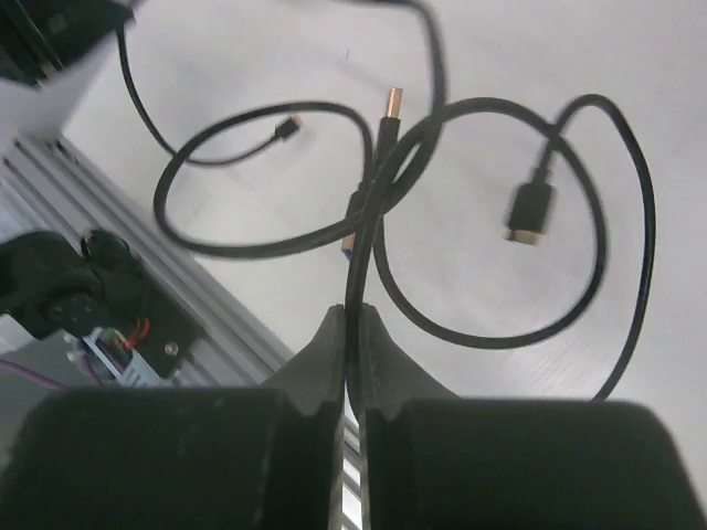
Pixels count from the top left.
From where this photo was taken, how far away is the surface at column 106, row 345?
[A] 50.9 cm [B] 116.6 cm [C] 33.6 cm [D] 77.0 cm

A

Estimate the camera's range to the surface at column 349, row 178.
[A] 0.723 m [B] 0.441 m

B

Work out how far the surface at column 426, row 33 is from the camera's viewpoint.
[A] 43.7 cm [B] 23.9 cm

A

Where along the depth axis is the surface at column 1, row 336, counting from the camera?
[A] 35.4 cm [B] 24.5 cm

A

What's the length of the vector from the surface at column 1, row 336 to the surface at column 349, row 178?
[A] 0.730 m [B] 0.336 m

B

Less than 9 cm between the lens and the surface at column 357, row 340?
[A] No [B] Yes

A

